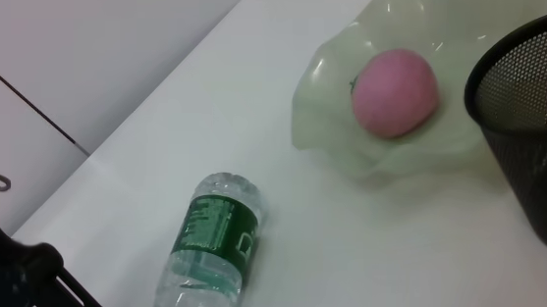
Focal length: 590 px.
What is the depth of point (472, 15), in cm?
47.5
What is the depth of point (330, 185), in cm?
48.4
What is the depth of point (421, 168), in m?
0.42
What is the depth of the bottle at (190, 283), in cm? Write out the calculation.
Physical size ≈ 6.0 cm
Edge pixels: (161, 275), (239, 297)
Size in pixels = sqrt((239 - 161)^2 + (297 - 275)^2) = 81 px
Distance = focal length * physical size / size in pixels = 590 * 6.0 / 81 = 43.7 cm
